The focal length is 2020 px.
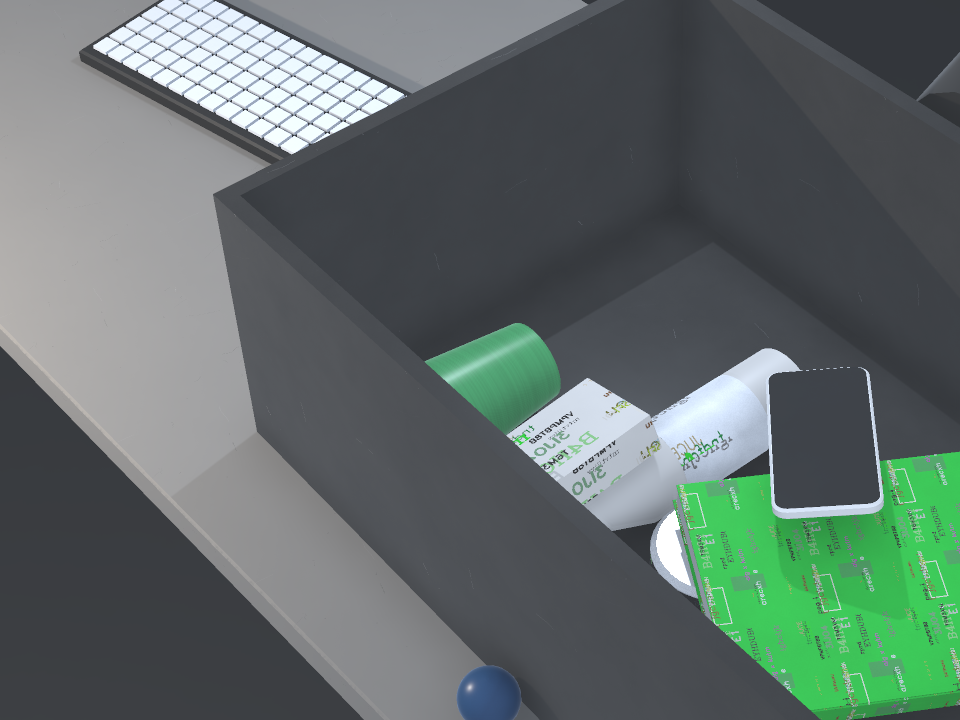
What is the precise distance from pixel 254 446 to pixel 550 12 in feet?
1.823

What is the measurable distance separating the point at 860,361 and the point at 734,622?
0.974 ft

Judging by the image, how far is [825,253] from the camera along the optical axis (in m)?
1.455

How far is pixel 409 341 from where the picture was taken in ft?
4.818

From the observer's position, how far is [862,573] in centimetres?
125.6

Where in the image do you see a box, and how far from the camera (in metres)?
[588,439], 1.297 metres

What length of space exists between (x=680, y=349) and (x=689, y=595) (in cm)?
25.3

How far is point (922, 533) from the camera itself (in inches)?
50.20

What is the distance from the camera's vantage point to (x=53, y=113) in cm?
171.2

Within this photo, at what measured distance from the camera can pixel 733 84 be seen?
1.449 metres

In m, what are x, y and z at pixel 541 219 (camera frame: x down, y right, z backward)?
(-0.103, 0.045, -1.487)

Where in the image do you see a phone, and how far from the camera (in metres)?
(823, 444), 1.290 metres

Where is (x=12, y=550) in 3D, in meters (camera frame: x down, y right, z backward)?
(0.217, -0.532, -2.302)

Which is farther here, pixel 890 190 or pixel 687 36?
pixel 687 36

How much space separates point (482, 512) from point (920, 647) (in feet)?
0.938

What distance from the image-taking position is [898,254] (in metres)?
1.386

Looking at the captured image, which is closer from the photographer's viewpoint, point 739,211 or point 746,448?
point 746,448

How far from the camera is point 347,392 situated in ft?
4.113

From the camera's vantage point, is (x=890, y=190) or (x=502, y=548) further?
(x=890, y=190)
